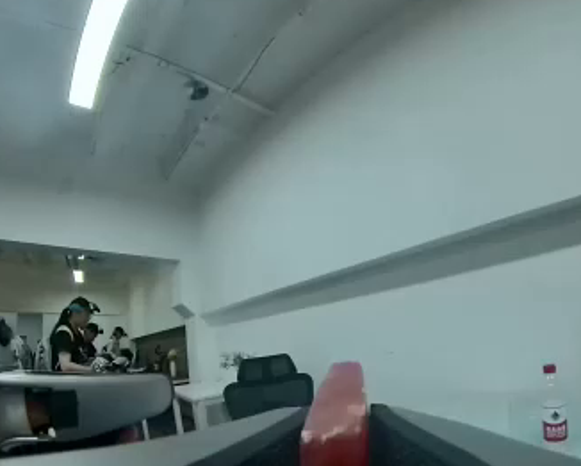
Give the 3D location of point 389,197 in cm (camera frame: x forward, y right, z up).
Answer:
(133.3, 50.1, 19.5)

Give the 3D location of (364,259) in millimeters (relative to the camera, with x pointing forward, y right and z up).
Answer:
(1373, 386, -136)

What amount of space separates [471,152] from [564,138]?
1.326 feet

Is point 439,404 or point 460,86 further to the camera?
point 460,86

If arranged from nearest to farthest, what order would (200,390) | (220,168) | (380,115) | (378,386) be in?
(378,386)
(380,115)
(200,390)
(220,168)

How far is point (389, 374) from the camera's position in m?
1.255

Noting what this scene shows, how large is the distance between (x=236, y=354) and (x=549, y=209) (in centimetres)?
226.9

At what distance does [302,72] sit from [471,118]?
1.445 metres

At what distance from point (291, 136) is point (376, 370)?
5.853 ft

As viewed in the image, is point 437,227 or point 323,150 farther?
point 323,150

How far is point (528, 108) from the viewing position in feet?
2.818

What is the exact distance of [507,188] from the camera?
0.888 m

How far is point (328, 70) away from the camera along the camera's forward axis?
1.960 meters

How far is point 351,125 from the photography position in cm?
164.2

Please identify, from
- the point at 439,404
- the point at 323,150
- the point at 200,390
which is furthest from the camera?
the point at 200,390

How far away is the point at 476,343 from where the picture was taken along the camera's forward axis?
37.75 inches

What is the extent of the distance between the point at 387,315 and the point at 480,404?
673mm

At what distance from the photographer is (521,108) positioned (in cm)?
88.4

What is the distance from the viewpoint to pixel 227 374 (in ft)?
6.666

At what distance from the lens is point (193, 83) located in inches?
75.75

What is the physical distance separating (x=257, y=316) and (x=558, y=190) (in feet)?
7.366

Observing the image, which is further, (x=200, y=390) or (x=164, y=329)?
(x=164, y=329)

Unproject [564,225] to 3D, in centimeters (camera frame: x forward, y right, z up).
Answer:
(78.6, 112.9, 8.3)
